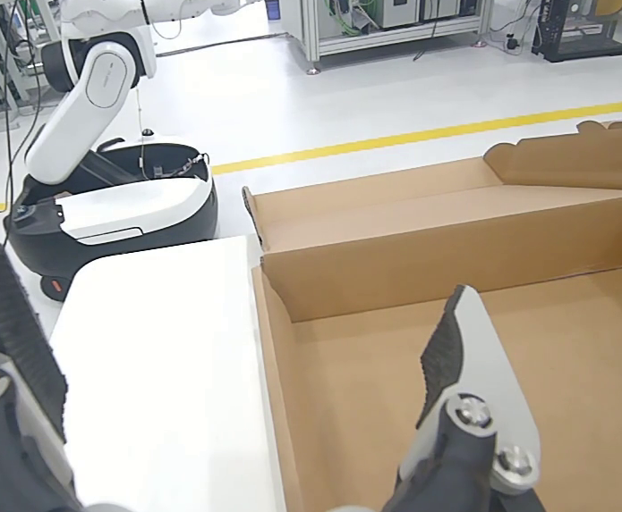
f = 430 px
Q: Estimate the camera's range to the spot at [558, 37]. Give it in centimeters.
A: 273 centimetres.
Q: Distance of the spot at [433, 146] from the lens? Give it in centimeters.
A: 209 centimetres.
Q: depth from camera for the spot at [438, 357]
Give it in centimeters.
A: 11 centimetres.
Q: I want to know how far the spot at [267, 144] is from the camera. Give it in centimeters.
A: 223 centimetres.
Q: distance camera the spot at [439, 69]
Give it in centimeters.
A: 279 centimetres.
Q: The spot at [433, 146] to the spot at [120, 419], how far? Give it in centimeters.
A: 202 centimetres.
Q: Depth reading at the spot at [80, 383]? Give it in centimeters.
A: 33 centimetres.
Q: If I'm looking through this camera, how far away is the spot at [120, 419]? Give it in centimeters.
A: 30 centimetres.
